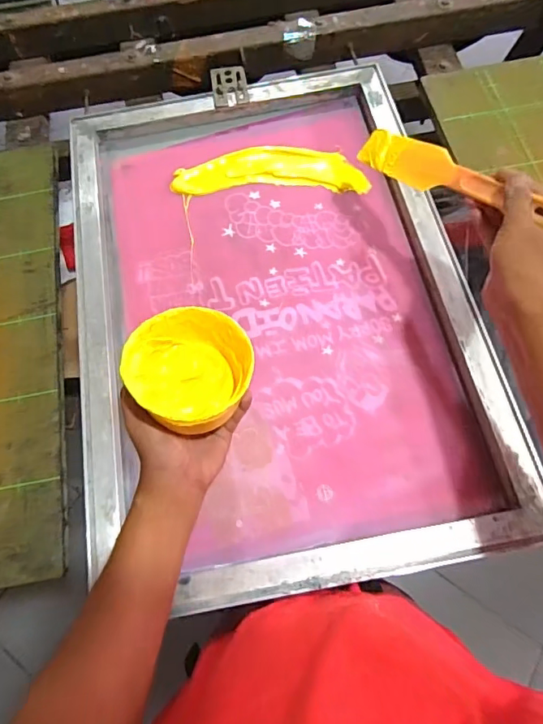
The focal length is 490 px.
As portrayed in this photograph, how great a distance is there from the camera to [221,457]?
18.15 inches

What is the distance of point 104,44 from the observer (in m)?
0.779

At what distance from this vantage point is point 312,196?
672 mm

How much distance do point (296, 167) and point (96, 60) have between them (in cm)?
36.9

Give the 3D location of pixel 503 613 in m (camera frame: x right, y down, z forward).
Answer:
(0.586, 0.632, 1.359)

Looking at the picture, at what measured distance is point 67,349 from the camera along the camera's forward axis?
1.992ft

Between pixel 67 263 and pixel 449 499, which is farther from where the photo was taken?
pixel 67 263

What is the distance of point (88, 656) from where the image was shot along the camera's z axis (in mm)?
364

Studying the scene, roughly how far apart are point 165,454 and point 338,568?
0.211m

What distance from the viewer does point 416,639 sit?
41.0 centimetres

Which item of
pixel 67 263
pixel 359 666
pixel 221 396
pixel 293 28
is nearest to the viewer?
pixel 359 666

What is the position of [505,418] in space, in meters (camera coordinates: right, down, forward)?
(0.245, 0.057, 0.545)

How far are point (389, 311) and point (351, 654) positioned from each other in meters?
0.376

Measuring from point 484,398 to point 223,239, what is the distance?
372mm

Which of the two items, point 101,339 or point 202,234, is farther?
point 202,234

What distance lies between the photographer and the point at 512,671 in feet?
4.377

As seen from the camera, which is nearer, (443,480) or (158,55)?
(443,480)

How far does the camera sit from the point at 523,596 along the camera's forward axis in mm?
1334

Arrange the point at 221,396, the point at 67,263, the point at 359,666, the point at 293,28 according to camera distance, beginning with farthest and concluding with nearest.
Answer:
the point at 293,28
the point at 67,263
the point at 221,396
the point at 359,666

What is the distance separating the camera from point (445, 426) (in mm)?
567

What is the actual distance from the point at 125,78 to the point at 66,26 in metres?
0.153

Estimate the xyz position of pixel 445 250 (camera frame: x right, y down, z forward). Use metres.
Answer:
(0.213, -0.140, 0.614)

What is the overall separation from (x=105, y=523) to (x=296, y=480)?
8.08 inches
